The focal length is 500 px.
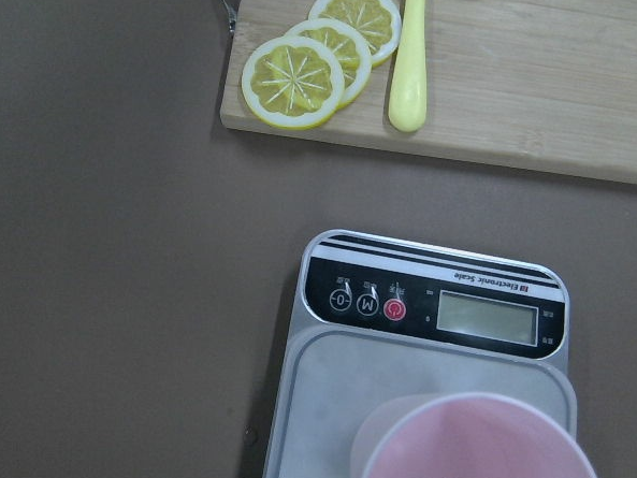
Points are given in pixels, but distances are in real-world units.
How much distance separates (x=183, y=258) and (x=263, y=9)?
0.524ft

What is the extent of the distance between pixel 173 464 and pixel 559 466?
0.597 feet

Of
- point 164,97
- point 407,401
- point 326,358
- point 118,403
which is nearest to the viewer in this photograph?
point 407,401

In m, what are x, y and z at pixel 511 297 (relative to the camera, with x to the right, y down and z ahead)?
(0.105, 0.032, 0.270)

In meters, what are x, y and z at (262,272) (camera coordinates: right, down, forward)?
(-0.032, 0.019, 0.284)

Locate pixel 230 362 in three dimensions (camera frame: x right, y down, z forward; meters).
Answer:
(-0.048, 0.067, 0.270)

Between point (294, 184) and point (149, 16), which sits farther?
point (149, 16)

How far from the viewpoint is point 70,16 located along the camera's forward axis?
0.317 metres

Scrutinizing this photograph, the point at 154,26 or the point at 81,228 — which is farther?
the point at 154,26

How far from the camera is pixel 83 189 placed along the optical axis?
0.290 m

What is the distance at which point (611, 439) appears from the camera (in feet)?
0.894

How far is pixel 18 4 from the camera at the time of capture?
317 millimetres

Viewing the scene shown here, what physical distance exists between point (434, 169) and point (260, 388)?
0.541 feet

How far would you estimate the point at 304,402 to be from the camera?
0.764ft

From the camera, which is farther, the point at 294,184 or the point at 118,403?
the point at 294,184

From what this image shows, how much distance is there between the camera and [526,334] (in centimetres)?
26.5

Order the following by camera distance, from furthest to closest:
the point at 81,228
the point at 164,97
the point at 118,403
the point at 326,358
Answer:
the point at 164,97 → the point at 81,228 → the point at 118,403 → the point at 326,358

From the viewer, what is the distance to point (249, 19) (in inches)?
12.06

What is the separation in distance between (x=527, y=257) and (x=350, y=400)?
142 millimetres

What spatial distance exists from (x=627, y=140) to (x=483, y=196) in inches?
3.72

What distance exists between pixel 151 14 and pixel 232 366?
22.7 centimetres

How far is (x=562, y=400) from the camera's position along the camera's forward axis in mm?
242

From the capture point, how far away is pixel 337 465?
22.7 centimetres
